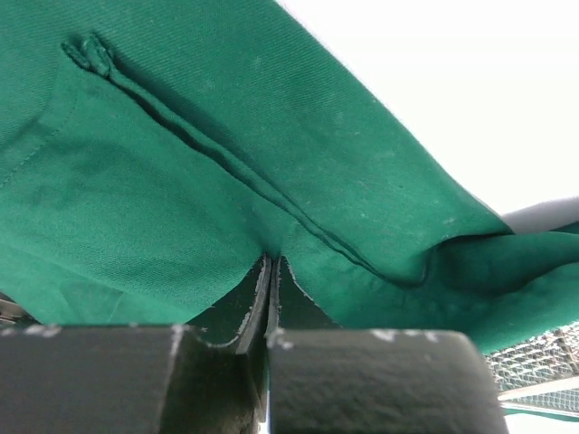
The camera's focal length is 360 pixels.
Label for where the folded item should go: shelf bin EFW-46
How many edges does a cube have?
Twelve edges.
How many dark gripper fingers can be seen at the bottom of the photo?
There are two dark gripper fingers.
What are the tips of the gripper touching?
The green cloth.
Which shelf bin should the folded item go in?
Shelf bin EFW-46.
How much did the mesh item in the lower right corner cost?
Can't tell from the photo.
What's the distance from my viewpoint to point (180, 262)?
165 millimeters
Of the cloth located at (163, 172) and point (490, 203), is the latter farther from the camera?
yes
